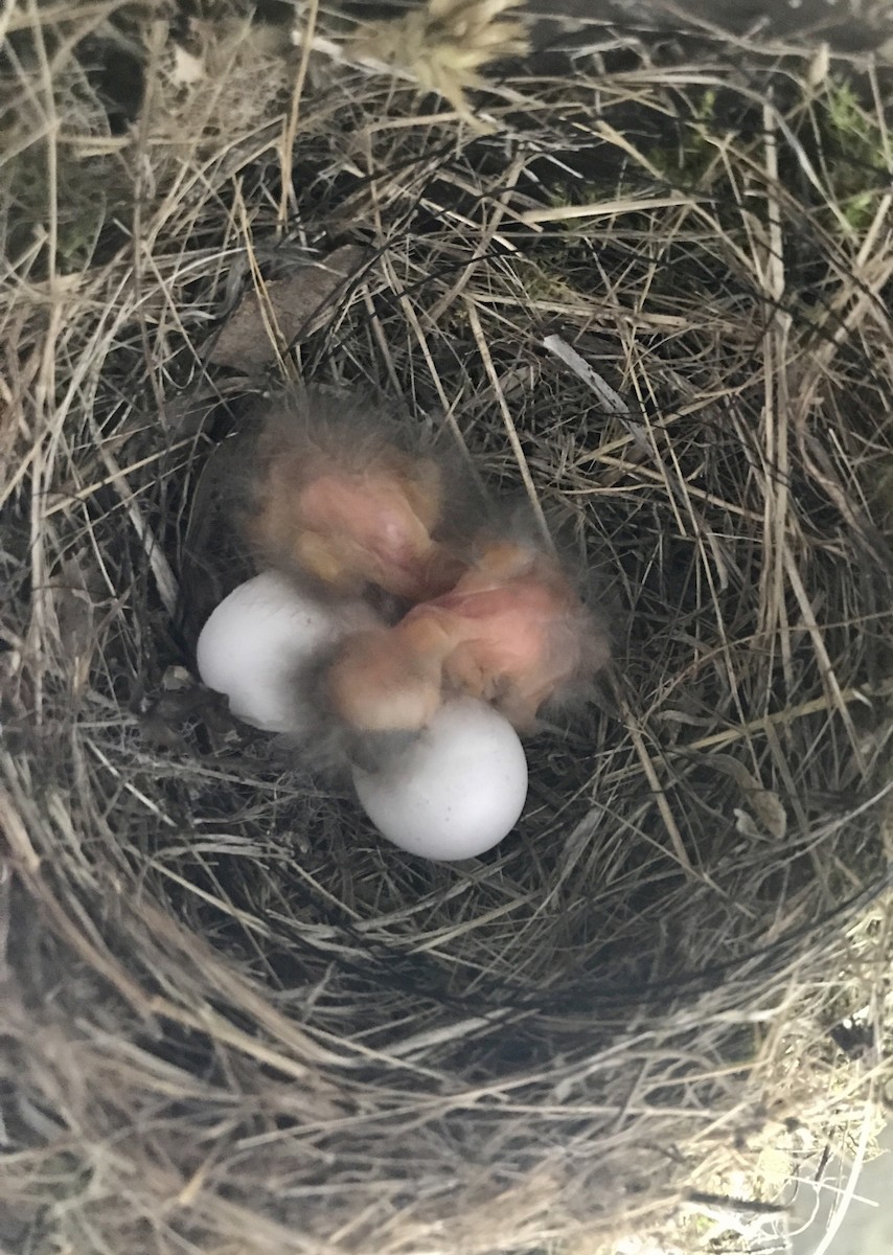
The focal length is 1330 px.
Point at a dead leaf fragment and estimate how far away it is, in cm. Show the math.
Location: (283, 312)
Endpoints: (214, 364), (364, 249)
Size in the image = √((364 − 214)² + (364 − 249)²) = 189 px
Real size ≈ 1.8 cm
Depth = focal length × real size / size in the image = 1330 × 1.8 / 189 = 12.7 cm
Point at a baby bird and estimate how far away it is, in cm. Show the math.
Location: (474, 645)
Endpoints: (328, 698), (585, 610)
Size in the image = √((585 − 328)² + (698 − 610)²) = 272 px
Real size ≈ 2.2 cm
Depth = focal length × real size / size in the image = 1330 × 2.2 / 272 = 10.8 cm
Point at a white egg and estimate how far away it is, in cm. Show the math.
Location: (270, 647)
Endpoints: (227, 696), (313, 598)
Size in the image = √((313 − 227)² + (696 − 598)²) = 130 px
Real size ≈ 1.1 cm
Depth = focal length × real size / size in the image = 1330 × 1.1 / 130 = 11.3 cm
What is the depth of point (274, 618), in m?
0.113
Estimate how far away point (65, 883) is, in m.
0.105
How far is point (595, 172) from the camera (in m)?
0.122
